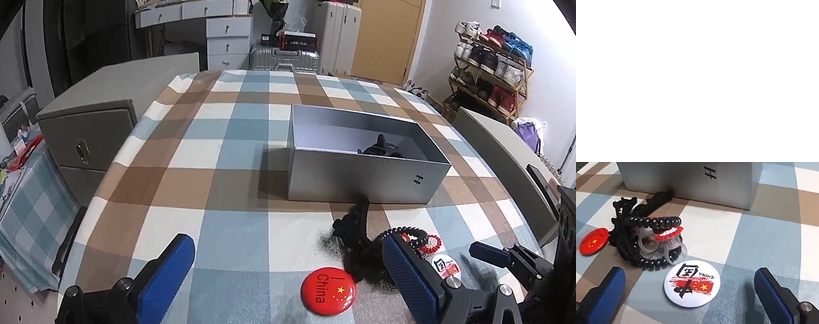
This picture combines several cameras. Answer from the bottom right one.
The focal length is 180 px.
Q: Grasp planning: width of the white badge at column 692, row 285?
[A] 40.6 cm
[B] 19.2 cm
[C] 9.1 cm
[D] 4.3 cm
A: [D] 4.3 cm
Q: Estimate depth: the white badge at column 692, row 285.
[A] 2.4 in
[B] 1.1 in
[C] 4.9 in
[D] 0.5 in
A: [C] 4.9 in
